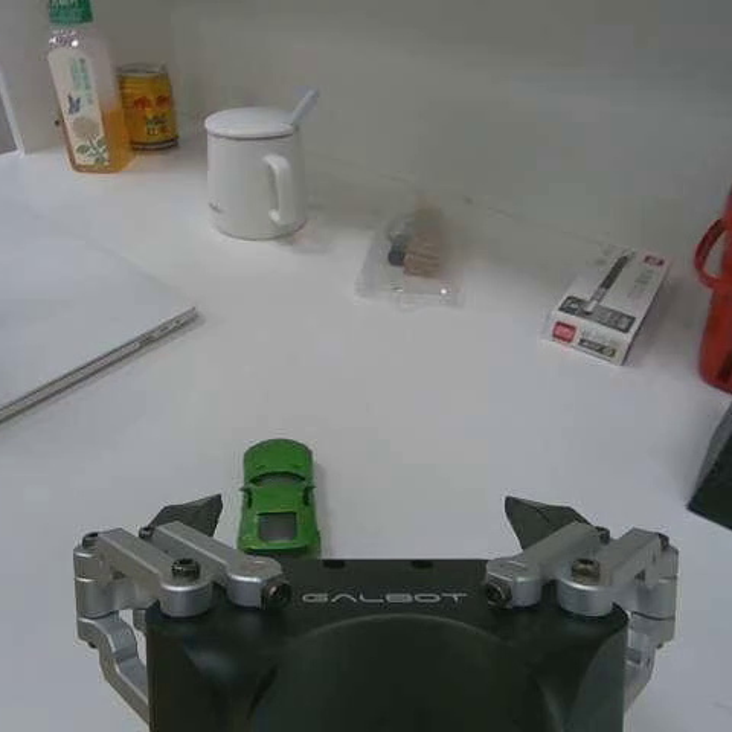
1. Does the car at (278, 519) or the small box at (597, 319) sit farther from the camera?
The small box.
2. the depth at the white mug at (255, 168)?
Approximately 0.506 meters.
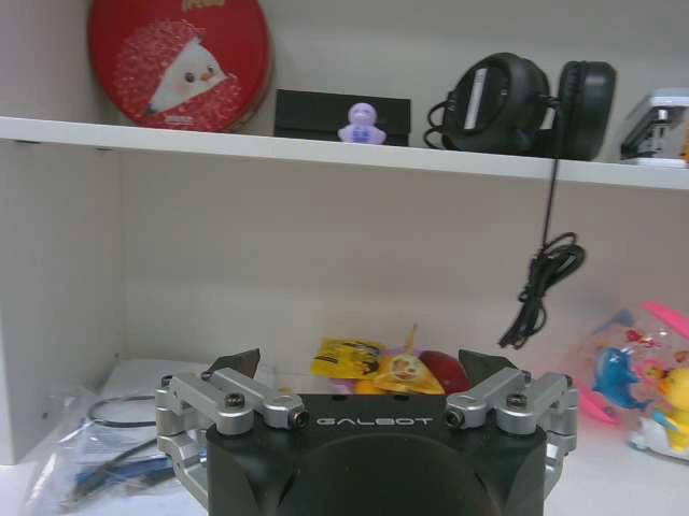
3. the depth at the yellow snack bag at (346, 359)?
Approximately 0.565 meters.
